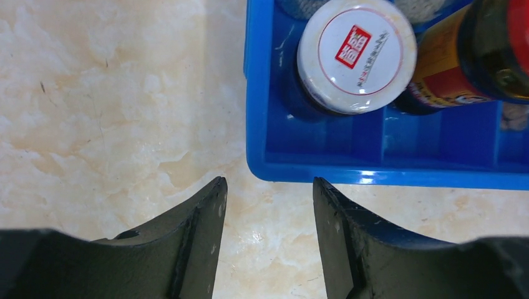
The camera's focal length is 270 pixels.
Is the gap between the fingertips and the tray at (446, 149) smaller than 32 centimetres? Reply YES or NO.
YES
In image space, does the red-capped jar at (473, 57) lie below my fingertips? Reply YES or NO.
NO
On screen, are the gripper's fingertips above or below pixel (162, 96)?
below
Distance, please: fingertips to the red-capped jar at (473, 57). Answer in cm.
about 12.4 centimetres
